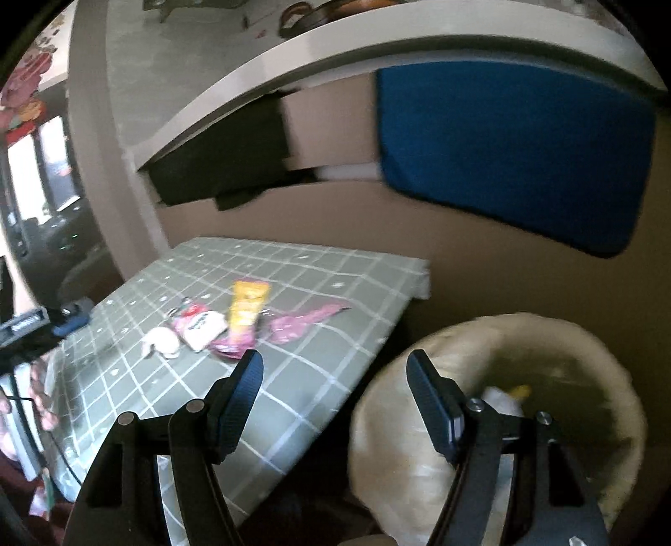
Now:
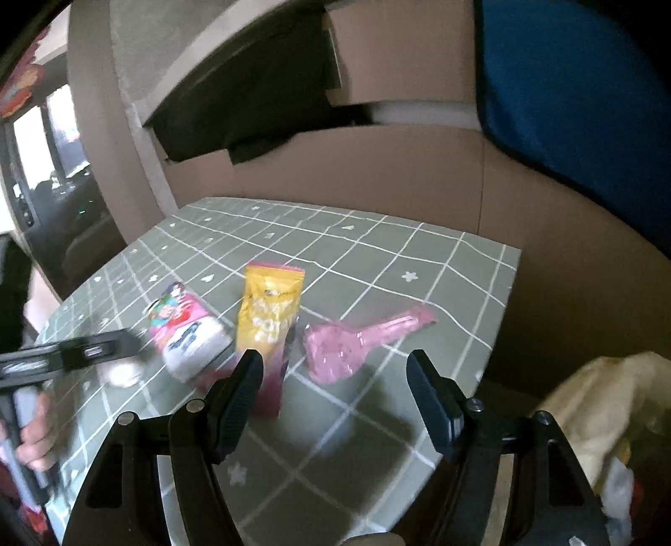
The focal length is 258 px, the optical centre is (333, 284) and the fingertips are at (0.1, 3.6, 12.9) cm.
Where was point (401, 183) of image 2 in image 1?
[338, 223]
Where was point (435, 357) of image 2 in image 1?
[348, 328]
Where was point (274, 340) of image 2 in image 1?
[251, 323]
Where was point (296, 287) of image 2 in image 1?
[266, 293]
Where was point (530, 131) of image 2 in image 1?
[415, 175]
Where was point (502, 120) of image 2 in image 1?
[396, 172]
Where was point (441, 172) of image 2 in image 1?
[363, 213]
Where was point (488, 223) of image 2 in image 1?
[399, 244]
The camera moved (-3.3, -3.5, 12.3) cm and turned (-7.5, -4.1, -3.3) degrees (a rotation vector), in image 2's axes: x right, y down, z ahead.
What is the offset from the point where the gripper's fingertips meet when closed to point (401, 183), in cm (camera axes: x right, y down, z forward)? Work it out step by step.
Match in image 1: (338, 223)
Lens distortion: too large to triangulate
Depth by eye ≈ 27.1 cm
Right of the camera ≈ 7.7 cm
Down from the camera ≈ -11.4 cm
Offset = (right, down, depth) - fingertips = (7.7, -11.4, 27.1) - (0.1, 3.6, 12.9) = (7.6, -15.0, 14.2) cm
Between the fingers? no
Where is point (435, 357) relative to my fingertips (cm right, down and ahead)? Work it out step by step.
Match in image 1: (348, 328)
Lens distortion: too large to triangulate
Depth by eye ≈ 15.6 cm
Right of the camera ≈ 6.8 cm
Down from the camera ≈ 4.8 cm
Offset = (right, down, depth) - fingertips = (6.8, 4.8, 15.6) - (0.1, 3.6, 12.9) = (6.7, 1.2, 2.7) cm
Between the fingers? no
